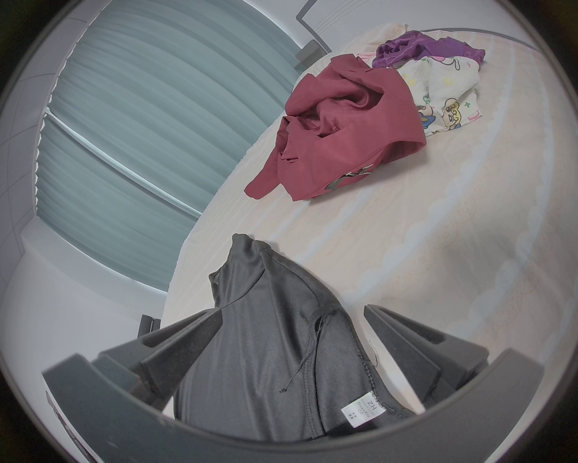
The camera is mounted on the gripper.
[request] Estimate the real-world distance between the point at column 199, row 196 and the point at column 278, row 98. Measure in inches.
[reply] 45.1 in
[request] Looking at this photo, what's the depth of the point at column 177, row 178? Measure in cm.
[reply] 124.0 cm
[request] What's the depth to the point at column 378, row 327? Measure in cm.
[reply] 7.3 cm
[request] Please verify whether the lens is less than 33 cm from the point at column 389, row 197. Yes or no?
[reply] yes
